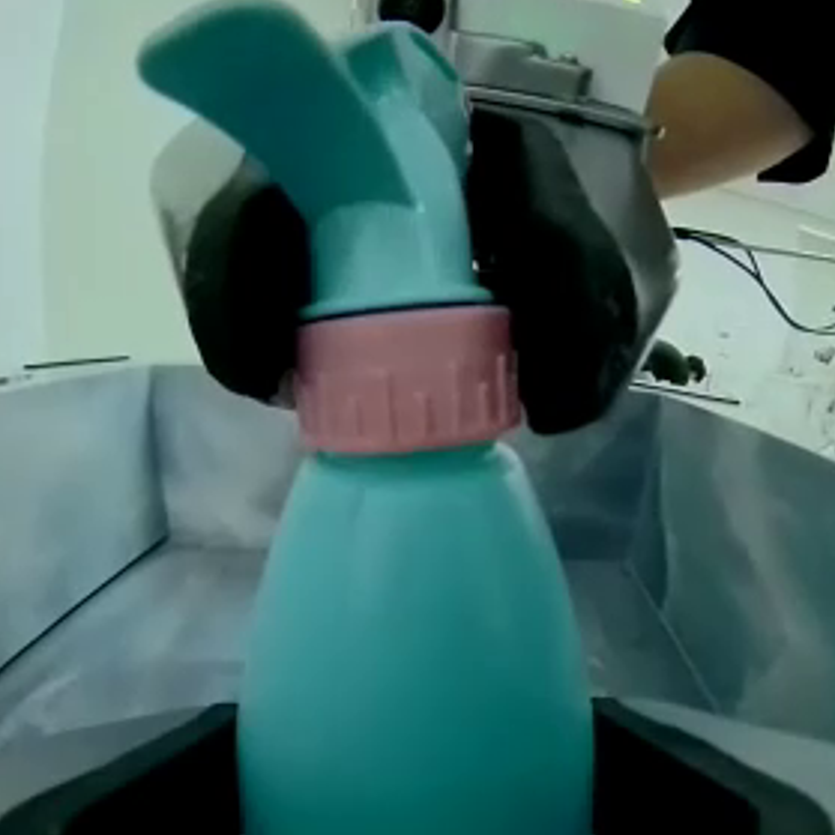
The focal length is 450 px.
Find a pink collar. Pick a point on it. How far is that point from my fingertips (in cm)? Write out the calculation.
Where the fingertips would meet: at (444, 691), depth ≈ 11.0 cm
Pink collar: at (405, 381), depth ≈ 5.6 cm
Forward = object depth - fingertip depth = 5.6 - 11.0 = -5.4 cm
Right of the fingertips ≈ -0.9 cm
Down from the fingertips ≈ -6.6 cm
Distance = sqrt(forward^2 + right^2 + down^2) = sqrt((-5.4)^2 + (-0.9)^2 + (-6.6)^2) = 8.6 cm
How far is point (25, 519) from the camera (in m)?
0.187
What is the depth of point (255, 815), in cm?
6.5
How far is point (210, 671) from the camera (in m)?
0.196
